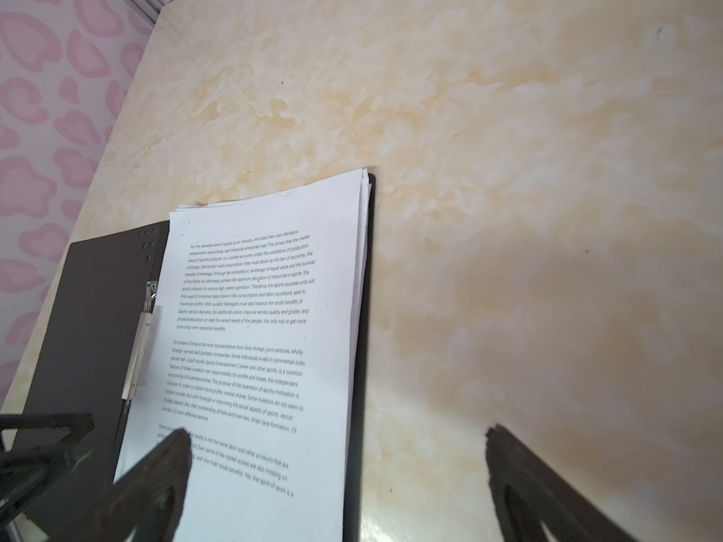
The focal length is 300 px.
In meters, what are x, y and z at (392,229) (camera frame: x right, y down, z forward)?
(0.019, -0.025, 0.200)

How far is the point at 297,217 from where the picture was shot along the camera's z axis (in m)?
0.235

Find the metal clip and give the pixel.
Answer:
(143, 338)

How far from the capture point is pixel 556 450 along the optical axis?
0.462ft

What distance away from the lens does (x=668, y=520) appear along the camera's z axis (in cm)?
12.3

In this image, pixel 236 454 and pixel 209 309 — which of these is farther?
pixel 209 309

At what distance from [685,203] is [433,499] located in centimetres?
17.0

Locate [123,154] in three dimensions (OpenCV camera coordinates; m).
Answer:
(-0.350, -0.160, 0.418)

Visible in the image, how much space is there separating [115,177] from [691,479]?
59.6cm

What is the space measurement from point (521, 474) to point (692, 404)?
0.101 m

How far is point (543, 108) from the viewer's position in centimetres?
18.1

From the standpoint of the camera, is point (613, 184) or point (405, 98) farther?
point (405, 98)

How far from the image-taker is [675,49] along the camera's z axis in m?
0.162

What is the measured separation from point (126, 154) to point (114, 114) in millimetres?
198

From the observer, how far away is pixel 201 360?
242mm

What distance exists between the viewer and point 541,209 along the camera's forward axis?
168 mm

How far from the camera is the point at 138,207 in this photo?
1.182ft

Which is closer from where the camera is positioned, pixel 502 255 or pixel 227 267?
pixel 502 255
